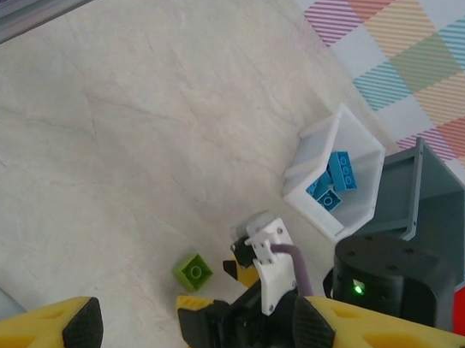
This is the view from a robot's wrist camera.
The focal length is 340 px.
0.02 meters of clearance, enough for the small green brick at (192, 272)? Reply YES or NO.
NO

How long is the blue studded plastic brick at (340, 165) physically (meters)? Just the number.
0.066

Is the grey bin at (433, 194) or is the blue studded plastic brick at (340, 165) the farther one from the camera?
grey bin

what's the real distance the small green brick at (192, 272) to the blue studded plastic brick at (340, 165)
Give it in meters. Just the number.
0.304

